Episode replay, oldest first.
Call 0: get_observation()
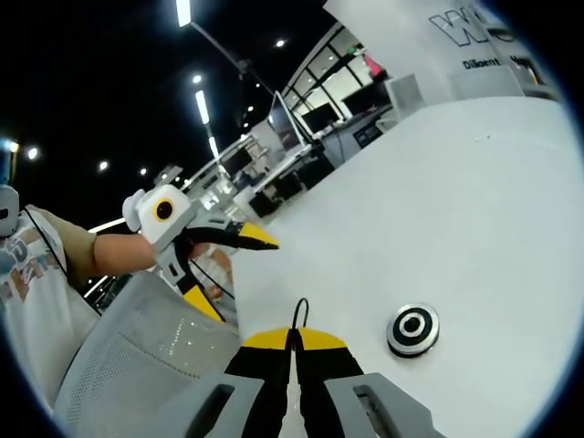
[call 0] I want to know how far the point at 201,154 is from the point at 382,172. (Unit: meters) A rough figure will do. 4.56m
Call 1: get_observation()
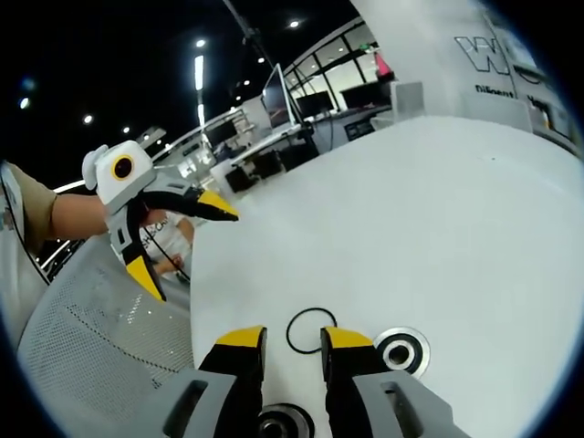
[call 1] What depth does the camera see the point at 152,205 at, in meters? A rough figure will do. 0.19m
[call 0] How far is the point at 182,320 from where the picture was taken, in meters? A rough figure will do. 0.24m
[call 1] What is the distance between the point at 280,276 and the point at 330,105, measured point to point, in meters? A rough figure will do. 2.54m
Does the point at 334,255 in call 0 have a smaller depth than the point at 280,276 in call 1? No
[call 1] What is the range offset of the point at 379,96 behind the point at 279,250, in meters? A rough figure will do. 1.62m
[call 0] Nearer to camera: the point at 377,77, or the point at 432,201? The point at 432,201
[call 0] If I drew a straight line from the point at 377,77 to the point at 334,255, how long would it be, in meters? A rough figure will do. 2.32m
